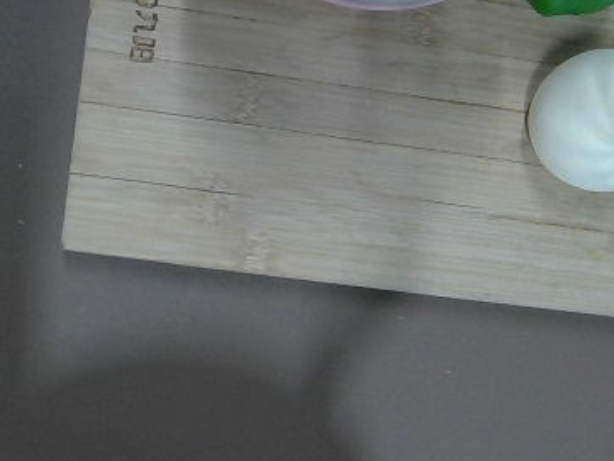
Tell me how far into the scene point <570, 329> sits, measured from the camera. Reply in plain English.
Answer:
Looks like 387 millimetres.
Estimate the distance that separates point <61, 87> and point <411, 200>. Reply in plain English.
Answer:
My estimate is 161 millimetres.
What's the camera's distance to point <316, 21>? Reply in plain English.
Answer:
Somewhere near 331 millimetres.
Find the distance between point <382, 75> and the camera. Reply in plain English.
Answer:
It's 339 millimetres away.
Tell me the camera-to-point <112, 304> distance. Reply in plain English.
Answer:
The camera is 349 millimetres from point <112, 304>.
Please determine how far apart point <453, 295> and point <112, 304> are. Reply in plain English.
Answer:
I'd say 152 millimetres.
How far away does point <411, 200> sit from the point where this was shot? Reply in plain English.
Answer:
I'd say 350 millimetres.
